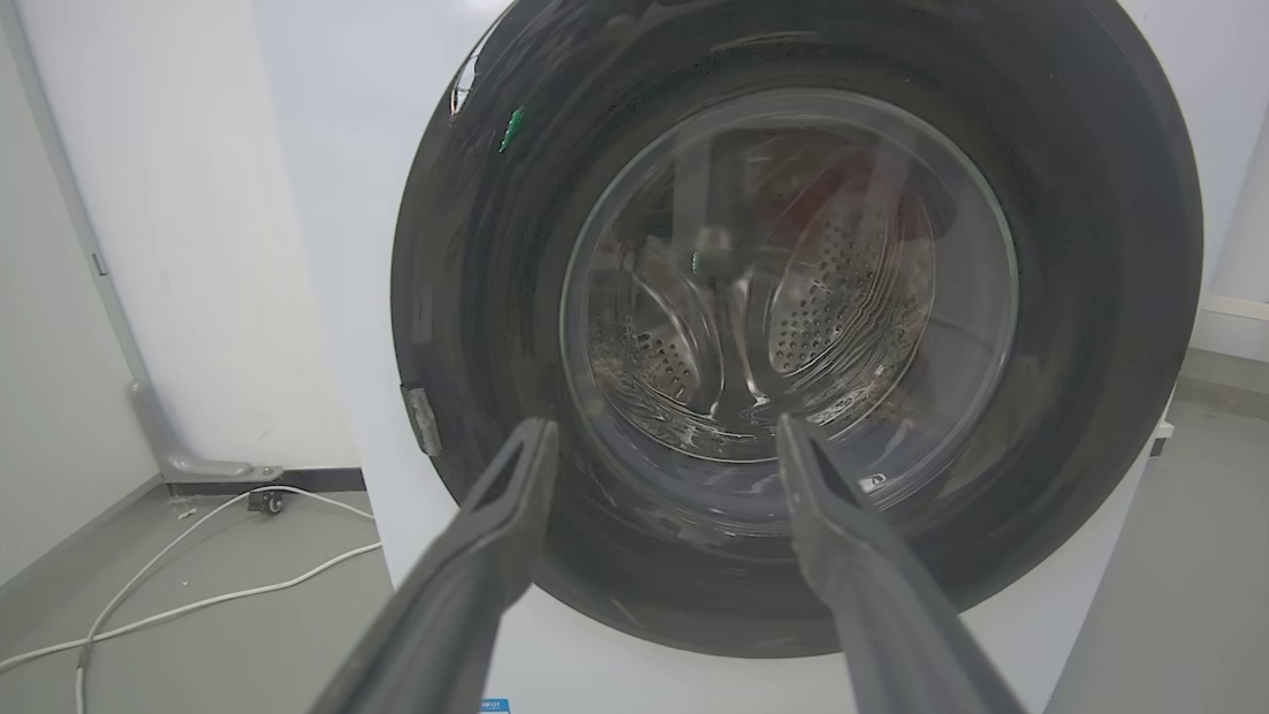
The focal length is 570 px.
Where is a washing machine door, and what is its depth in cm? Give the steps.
Location: (486, 287)
Endpoints: (394, 329), (1190, 329)
Apparent size = 1190 - 394 = 796 px
Physical size ≈ 48.8 cm
Distance from the camera = focal length · physical size / apparent size = 570 · 48.8 / 796 = 34.9 cm
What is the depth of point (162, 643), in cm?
76.4
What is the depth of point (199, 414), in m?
1.013
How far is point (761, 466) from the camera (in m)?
0.482
